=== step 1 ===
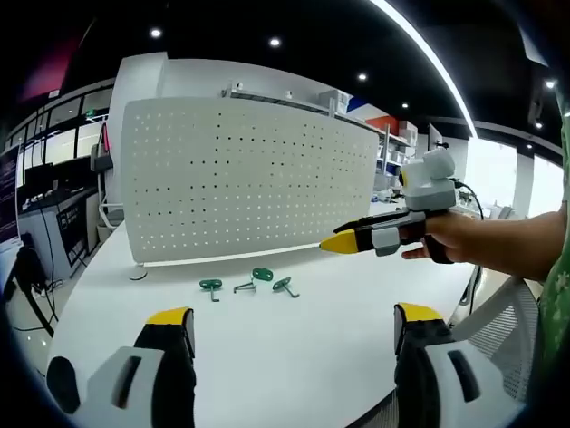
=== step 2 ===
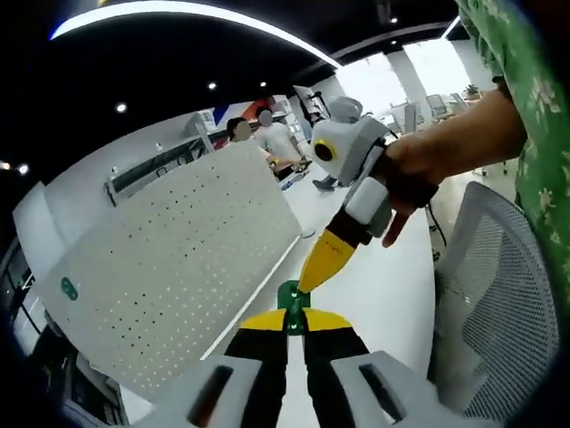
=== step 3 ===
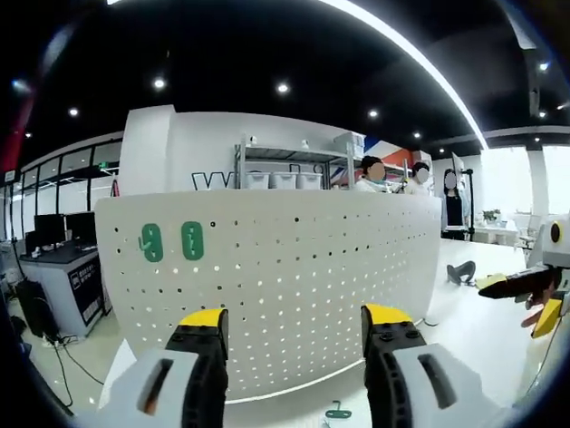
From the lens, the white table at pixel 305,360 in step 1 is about 20 cm away.
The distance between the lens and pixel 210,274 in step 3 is 21 cm.
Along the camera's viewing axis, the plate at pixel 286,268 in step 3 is 24 cm out.
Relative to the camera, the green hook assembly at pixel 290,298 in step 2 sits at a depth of 12 cm.
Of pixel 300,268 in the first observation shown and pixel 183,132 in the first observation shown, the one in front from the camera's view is pixel 183,132 in the first observation shown.
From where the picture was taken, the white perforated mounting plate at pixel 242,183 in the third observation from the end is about 41 cm away.
